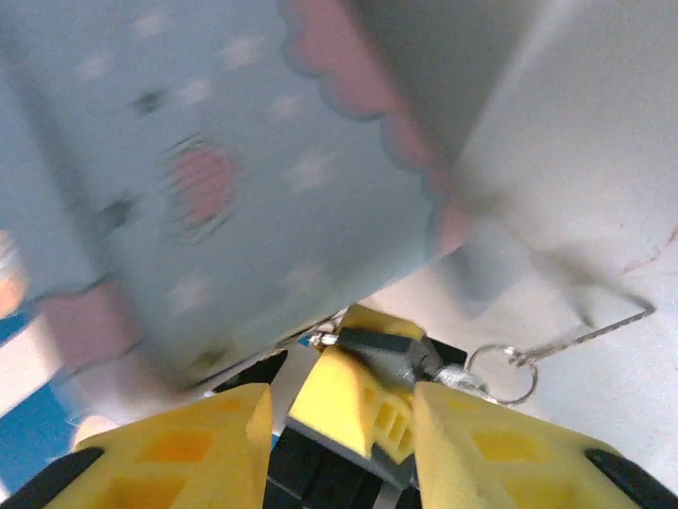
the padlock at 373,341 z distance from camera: 14 cm
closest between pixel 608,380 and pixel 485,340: Pixel 608,380
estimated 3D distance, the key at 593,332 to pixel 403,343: 7 cm
